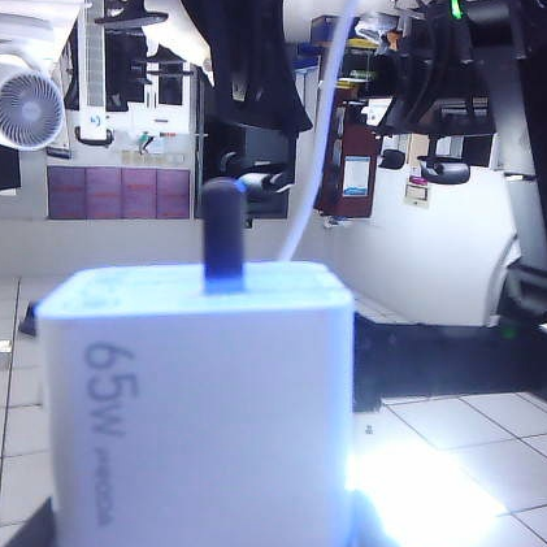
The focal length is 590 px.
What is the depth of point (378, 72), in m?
5.454
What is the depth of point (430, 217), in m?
5.212
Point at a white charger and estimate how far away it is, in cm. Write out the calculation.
Pixel: (198, 411)
Opposite edges: (46, 380), (352, 380)
Size in pixels = 352 - 46 = 306 px
Physical size ≈ 4.1 cm
Distance from the camera = focal length × physical size / size in pixels = 590 × 4.1 / 306 = 7.9 cm
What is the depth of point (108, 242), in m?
5.997
